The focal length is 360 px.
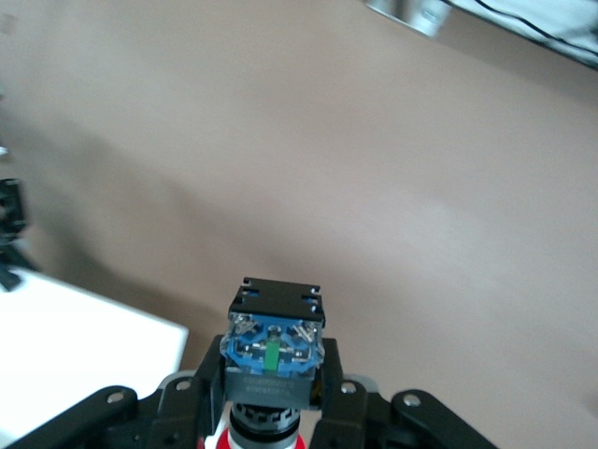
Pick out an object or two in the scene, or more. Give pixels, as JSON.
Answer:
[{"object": "red button", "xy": [223, 441]}]

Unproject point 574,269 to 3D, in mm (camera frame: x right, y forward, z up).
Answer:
(287, 376, -46)

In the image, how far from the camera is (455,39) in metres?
0.411

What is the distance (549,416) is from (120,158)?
1.963 feet

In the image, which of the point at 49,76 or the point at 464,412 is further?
the point at 49,76

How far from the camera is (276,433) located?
5.49 inches

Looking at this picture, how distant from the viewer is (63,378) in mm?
385

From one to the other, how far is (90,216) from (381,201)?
39.5 cm

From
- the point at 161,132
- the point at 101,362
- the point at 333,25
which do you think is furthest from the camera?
the point at 161,132

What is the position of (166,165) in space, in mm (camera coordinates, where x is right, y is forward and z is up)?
(-179, 479, 81)

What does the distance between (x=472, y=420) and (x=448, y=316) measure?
114 mm

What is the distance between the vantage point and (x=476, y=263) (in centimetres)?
39.6

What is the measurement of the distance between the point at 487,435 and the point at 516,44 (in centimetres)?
42.9

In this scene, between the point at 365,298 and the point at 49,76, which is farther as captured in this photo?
the point at 49,76

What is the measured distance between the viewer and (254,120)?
0.456 m

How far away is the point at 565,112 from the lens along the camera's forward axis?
15.12 inches

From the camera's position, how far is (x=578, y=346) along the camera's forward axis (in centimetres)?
37.2

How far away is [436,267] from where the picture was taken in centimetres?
40.4
